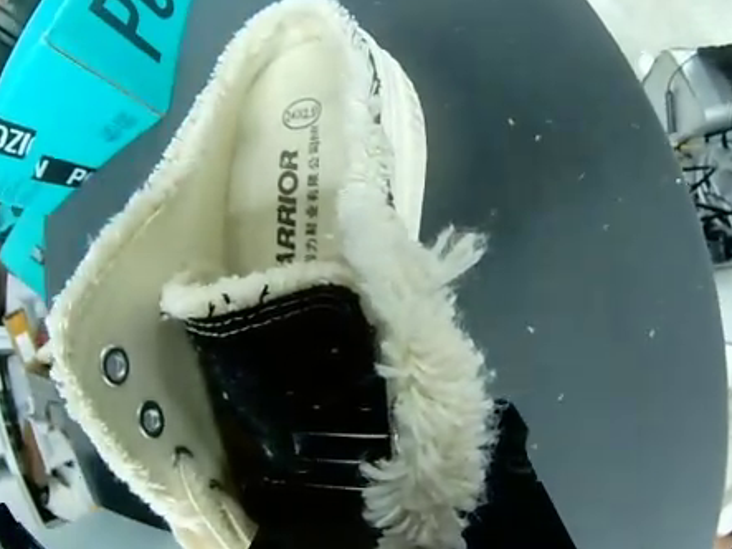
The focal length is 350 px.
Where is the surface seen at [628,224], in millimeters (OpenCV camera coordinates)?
(150, -27, 158)

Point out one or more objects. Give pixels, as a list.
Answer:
- black tongue (291,420)
- insole (303,157)

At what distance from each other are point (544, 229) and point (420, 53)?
0.142 metres

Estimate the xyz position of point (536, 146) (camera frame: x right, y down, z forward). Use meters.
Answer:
(0.098, -0.074, 0.176)

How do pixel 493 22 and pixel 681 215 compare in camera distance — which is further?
pixel 493 22

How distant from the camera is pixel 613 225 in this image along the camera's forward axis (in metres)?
0.161

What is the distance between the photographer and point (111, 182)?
0.922 feet

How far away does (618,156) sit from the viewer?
0.528 ft

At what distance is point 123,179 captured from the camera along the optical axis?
27.5 cm

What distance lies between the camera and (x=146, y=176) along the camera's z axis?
26.2 cm

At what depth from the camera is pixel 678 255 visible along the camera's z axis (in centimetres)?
14.7

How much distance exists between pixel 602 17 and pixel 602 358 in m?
1.356

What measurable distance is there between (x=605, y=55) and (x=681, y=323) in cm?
18.8

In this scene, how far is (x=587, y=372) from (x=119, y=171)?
421 millimetres

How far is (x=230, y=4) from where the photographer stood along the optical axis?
0.260m

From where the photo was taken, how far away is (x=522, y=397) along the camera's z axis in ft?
0.560

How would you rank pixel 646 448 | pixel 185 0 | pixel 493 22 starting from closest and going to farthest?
pixel 646 448 → pixel 493 22 → pixel 185 0
